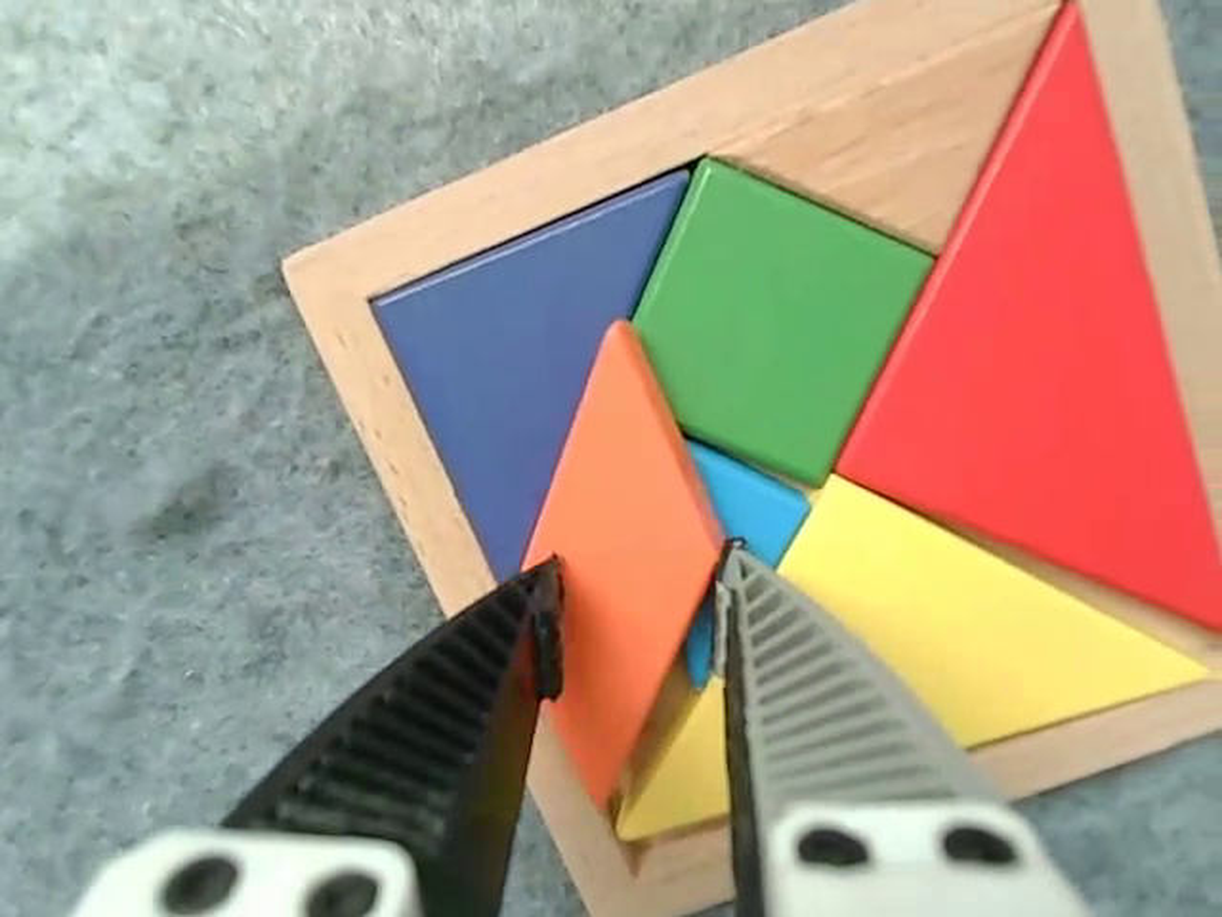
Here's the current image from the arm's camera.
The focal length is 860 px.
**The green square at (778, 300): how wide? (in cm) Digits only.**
3.3

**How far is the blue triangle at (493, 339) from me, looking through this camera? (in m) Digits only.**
0.119

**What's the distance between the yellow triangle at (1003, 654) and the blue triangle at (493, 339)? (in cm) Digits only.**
8.7

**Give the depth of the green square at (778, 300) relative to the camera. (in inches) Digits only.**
4.6

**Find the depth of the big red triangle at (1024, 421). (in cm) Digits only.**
11.9

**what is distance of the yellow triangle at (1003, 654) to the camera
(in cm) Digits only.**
12.7

